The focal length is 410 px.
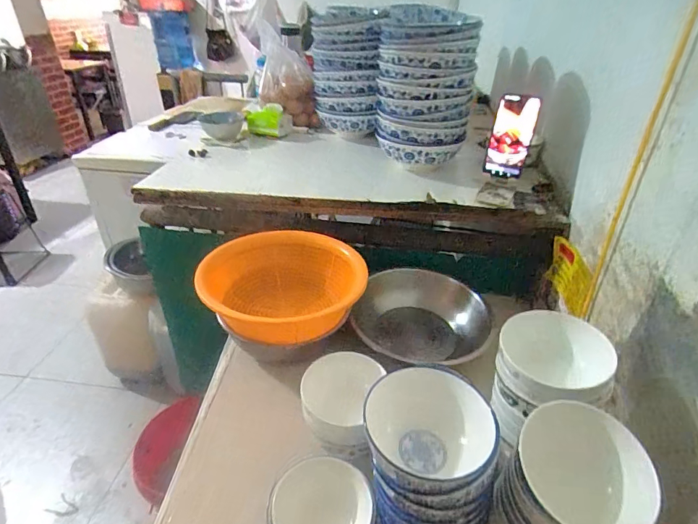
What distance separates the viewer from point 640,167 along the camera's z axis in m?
0.586

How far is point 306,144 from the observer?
1142 mm

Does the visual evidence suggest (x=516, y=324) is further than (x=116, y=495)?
No

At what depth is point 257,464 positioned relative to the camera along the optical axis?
604mm

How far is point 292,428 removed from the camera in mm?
645

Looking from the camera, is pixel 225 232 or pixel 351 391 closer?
pixel 351 391

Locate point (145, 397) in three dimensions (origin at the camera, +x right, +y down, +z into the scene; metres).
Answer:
(-0.793, 0.529, 1.617)

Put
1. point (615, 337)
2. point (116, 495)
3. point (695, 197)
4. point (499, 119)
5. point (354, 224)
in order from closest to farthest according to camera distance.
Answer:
point (695, 197)
point (615, 337)
point (499, 119)
point (354, 224)
point (116, 495)

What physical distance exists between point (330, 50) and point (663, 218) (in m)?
0.886

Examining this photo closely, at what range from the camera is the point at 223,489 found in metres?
0.572

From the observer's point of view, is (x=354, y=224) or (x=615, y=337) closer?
(x=615, y=337)

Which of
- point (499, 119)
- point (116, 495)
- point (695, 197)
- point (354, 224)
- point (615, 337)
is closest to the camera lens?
point (695, 197)

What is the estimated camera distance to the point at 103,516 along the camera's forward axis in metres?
1.279

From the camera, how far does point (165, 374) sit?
158.3 cm

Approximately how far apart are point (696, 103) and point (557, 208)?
335 mm

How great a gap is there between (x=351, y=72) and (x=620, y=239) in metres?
0.732

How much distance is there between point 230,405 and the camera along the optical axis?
670 millimetres

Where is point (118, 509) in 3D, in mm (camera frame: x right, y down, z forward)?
(-719, 772, 1292)

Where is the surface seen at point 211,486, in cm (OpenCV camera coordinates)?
(-19.1, 31.1, 57.6)

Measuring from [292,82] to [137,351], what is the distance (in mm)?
1195

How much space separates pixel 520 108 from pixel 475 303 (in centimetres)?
39.7

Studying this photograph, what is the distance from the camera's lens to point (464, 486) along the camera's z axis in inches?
14.16

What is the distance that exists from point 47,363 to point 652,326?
207.5 cm
